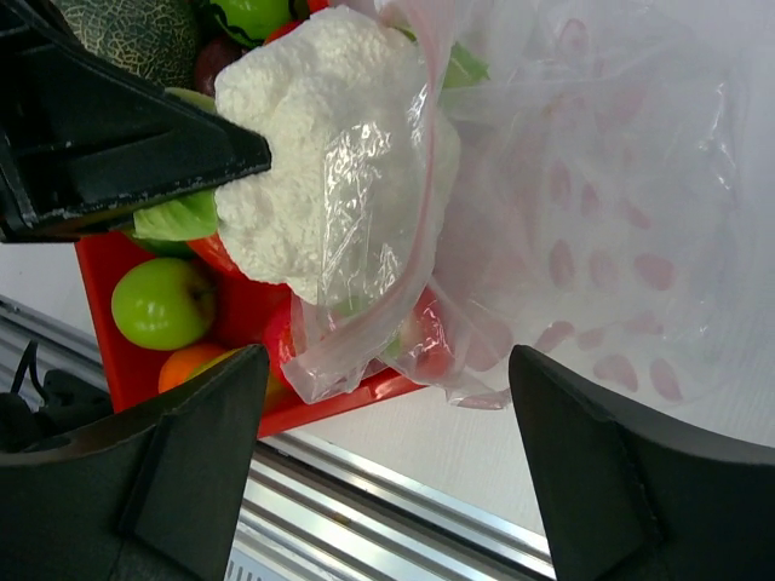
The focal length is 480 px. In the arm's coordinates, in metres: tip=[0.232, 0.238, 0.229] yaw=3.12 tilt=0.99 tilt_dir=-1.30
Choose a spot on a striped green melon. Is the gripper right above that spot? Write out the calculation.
Striped green melon: at (149, 36)
Going straight down, the gripper lands at: (509, 337)
Error right in the image ≈ -0.239 m
Error up in the image ≈ 0.225 m
Image right, in the arm's axes = (cos(yaw), sin(yaw)) = (cos(3.12), sin(3.12)) = (-1.000, 0.022)
Image up, in the arm's axes = (-sin(yaw), cos(yaw)) = (-0.022, -1.000)
Move = error right × image right + error up × image up = -0.239 × (-1.000, 0.022) + 0.225 × (-0.022, -1.000) = (0.234, -0.230) m
Target = tip + move = (0.232, 0.238) + (0.234, -0.230) = (0.466, 0.008) m
Distance to move = √(0.234² + (-0.230)²) = 0.328 m
Lined up (within 0.02 m)? 0.328 ≥ 0.02, so no
